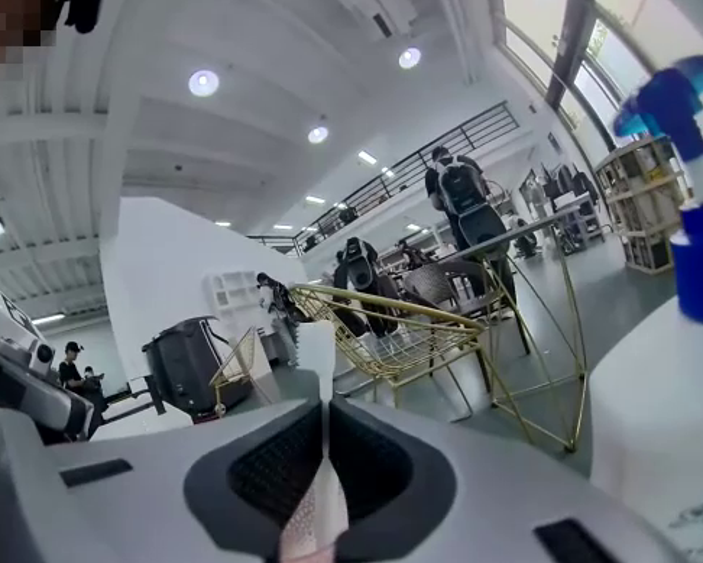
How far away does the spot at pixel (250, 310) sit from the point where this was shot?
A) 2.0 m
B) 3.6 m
B
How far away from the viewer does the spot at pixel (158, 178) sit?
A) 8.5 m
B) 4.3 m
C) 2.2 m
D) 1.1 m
B
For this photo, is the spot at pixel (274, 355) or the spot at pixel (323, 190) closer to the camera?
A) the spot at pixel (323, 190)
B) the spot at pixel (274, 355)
B
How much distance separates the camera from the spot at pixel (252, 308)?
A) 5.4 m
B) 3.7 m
B
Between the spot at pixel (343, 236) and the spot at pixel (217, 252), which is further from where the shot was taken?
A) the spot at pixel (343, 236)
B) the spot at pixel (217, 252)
A
